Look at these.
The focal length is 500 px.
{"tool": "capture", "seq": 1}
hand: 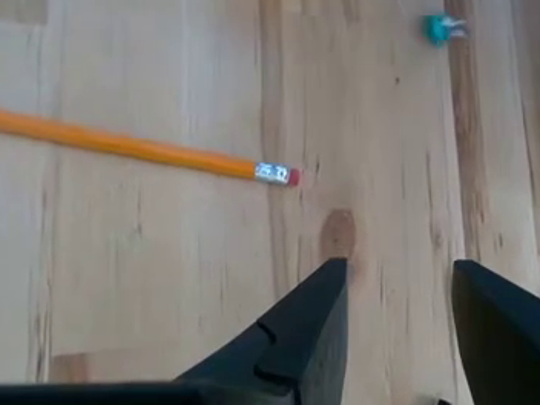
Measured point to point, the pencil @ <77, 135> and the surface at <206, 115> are 4.9 cm apart.
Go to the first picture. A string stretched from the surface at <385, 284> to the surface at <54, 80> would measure 15.9 cm.
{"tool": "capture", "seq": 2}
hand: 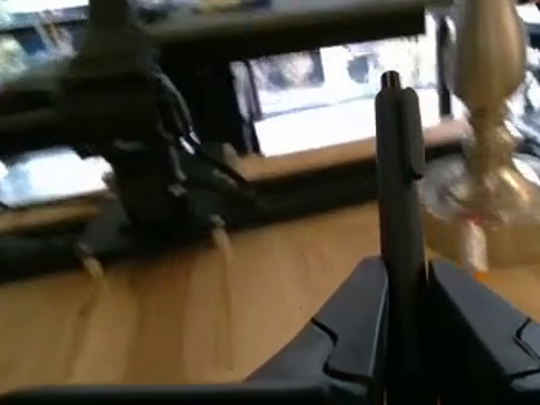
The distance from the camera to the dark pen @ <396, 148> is 11.1 cm.
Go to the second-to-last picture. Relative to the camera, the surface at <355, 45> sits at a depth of 23.6 cm.
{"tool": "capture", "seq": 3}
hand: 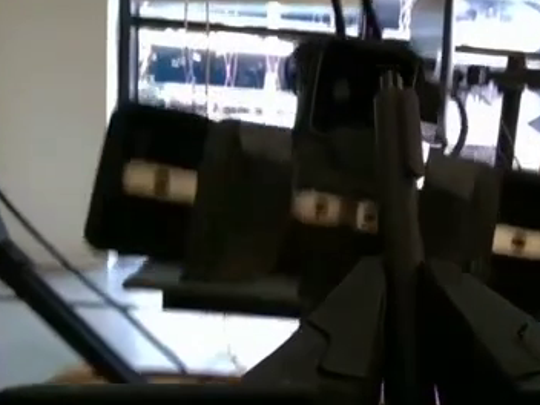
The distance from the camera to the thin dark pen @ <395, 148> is 11.1 cm.
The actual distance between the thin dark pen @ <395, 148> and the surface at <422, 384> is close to 5.1 cm.
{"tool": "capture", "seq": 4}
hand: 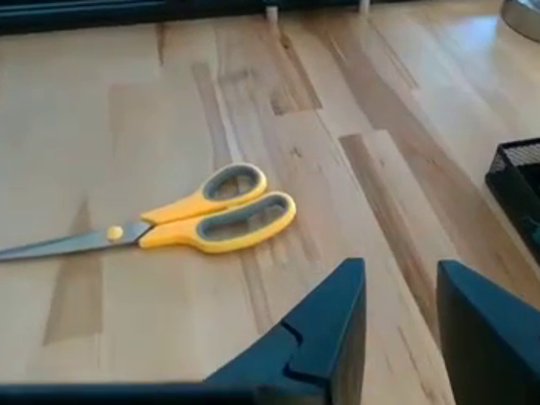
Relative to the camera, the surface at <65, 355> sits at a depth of 29.5 cm.
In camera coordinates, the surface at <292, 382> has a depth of 5.8 cm.
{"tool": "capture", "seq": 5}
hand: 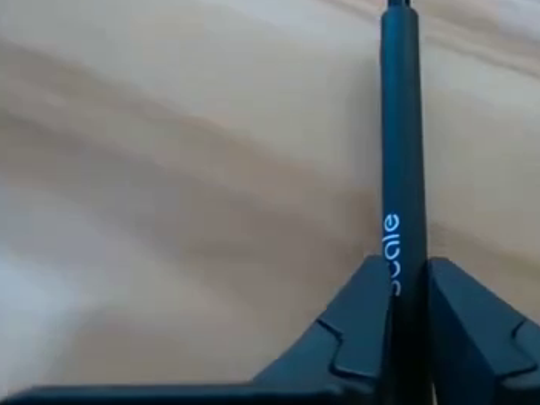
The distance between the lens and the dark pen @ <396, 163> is 10.4 cm.
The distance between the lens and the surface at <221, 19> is 15.4 cm.
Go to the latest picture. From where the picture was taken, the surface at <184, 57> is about 15.1 cm away.
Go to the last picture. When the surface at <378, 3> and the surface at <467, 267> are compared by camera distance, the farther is the surface at <378, 3>.
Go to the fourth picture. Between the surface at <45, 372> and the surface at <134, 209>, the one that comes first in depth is the surface at <45, 372>.
